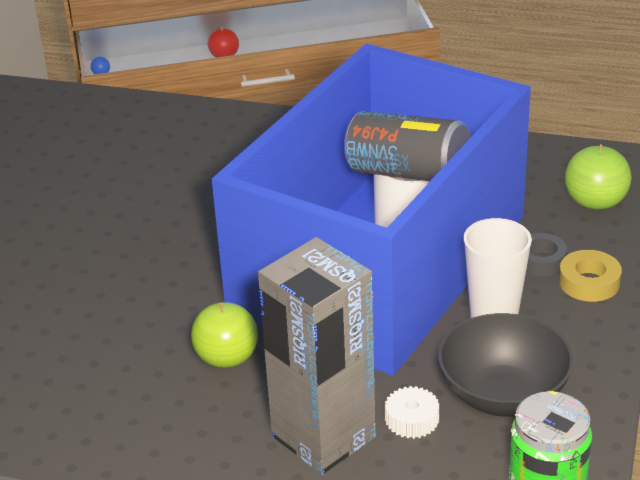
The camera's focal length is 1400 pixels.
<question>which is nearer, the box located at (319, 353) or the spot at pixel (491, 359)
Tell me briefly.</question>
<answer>It's the box located at (319, 353).</answer>
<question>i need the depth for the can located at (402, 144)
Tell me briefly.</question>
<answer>It's 145 cm away.</answer>
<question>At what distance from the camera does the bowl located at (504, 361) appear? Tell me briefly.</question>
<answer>Around 138 cm.</answer>
